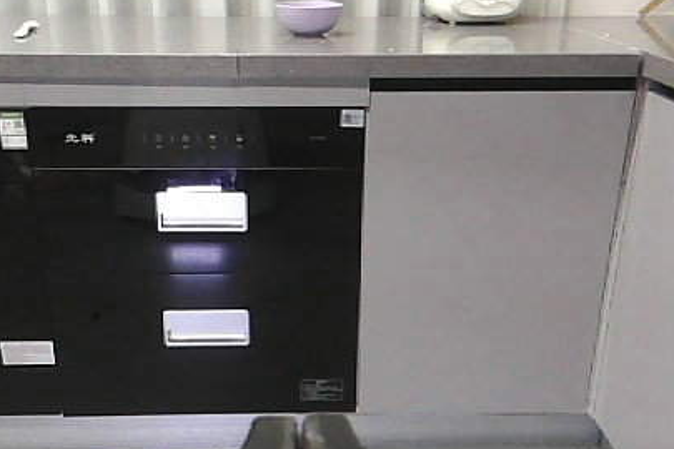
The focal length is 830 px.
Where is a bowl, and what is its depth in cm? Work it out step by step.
Location: (308, 17)
Edges: (278, 18), (338, 18)
Size in the image = 338 − 278 = 60 px
True size ≈ 11.3 cm
Distance from the camera = focal length × true size / size in the image = 830 × 11.3 / 60 = 156.3 cm
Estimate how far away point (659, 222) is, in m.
1.351
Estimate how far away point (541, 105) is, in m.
1.414
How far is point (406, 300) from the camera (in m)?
1.565
